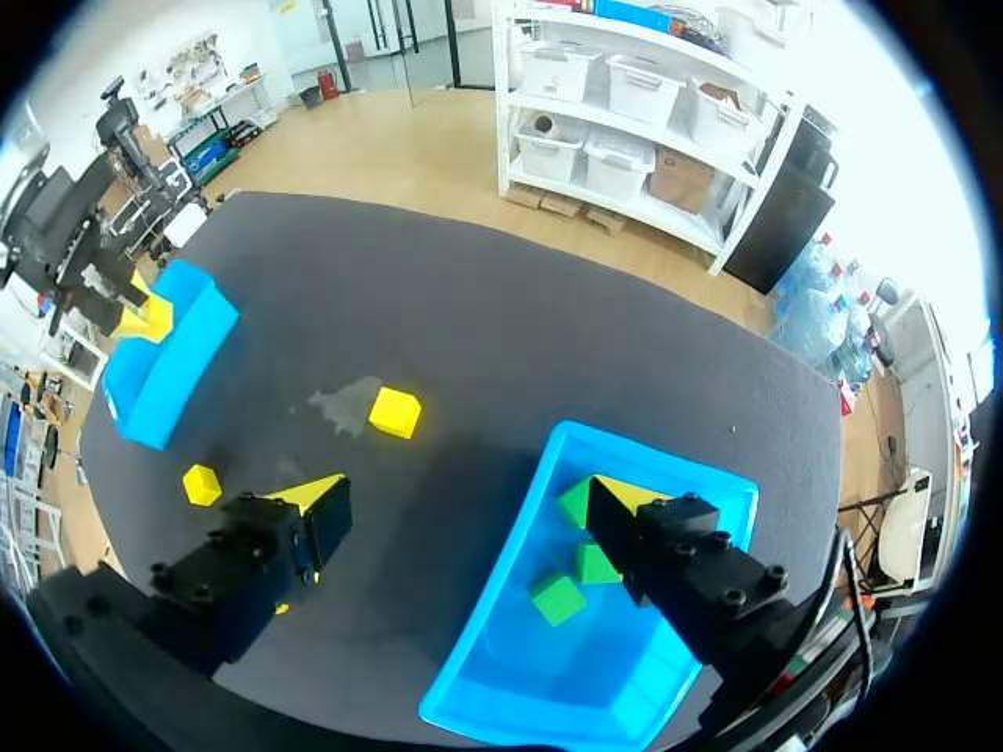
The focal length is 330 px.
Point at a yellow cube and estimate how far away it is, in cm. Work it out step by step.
Pixel: (395, 414)
Edges: (373, 405), (416, 419)
Apparent size = √((416 - 373)² + (419 - 405)²) = 45 px
Physical size ≈ 3.7 cm
Depth = focal length · physical size / apparent size = 330 · 3.7 / 45 = 27.1 cm
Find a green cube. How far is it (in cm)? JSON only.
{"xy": [558, 599], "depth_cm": 17.9}
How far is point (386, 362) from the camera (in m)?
0.30
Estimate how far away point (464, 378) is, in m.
0.29
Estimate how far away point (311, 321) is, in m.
0.33
